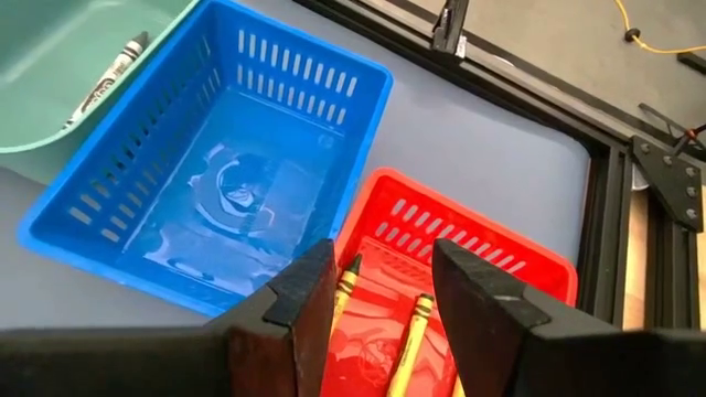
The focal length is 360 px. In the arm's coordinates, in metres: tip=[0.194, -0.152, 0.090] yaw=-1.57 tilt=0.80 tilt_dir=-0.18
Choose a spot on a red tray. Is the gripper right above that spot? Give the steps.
Red tray: at (484, 238)
Going straight down, the gripper lands at: (338, 303)
Error right in the image ≈ 0.069 m
Error up in the image ≈ 0.028 m
Image right, in the arm's axes = (cos(yaw), sin(yaw)) = (cos(-1.57), sin(-1.57)) = (0.001, -1.000)
Image up, in the arm's axes = (-sin(yaw), cos(yaw)) = (1.000, 0.001)
Move = error right × image right + error up × image up = 0.069 × (0.001, -1.000) + 0.028 × (1.000, 0.001) = (0.028, -0.069) m
Goal = tip + move = (0.194, -0.152) + (0.028, -0.069) = (0.222, -0.221) m
Distance to move = √(0.028² + (-0.069)²) = 0.074 m
Lined up (within 0.02 m)? 0.074 ≥ 0.02, so no
